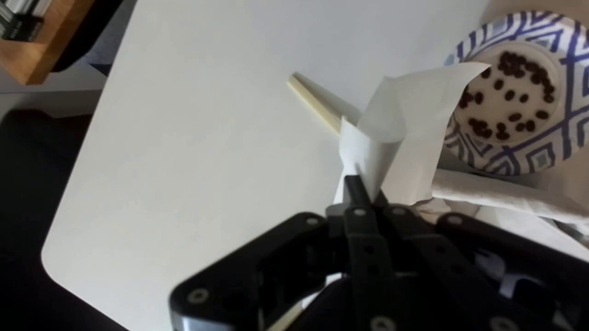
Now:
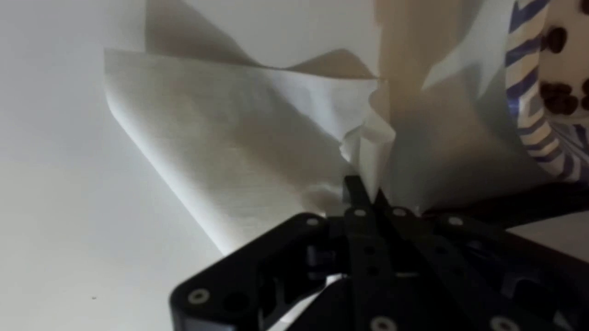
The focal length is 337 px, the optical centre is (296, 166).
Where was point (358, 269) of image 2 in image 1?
on the gripper
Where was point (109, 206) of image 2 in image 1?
[266, 121]
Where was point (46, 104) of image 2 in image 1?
[261, 77]
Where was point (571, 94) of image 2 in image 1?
[488, 127]
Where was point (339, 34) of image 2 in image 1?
[374, 75]
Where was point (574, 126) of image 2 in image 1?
[487, 144]
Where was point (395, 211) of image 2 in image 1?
on the gripper
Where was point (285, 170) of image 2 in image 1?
[338, 126]
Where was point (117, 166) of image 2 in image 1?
[275, 106]
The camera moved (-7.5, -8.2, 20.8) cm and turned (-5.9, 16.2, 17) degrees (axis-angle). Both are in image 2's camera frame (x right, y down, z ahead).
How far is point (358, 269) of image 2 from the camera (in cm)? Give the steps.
Same point in image 1: it moves with the camera, so can't triangulate
Depth by eye: about 8.9 cm
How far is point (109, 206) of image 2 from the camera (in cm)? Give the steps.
Same point in image 1: (266, 121)
Lens distortion: small
Without the rotation = (266, 121) rotated by (5.9, -16.2, -17) degrees = (146, 107)
Shift in y = 107 - 206 = -99 px
Pixels from centre = 107 - 166 = -59 px
Depth = (focal length * move down - pixels from centre * move ahead) / shift = (337 * (-8.2) - (-59) * 20.8) / (-99) = (-2763.4 - (-1227.2)) / (-99) = -1536.2 / (-99) = 15.5 cm
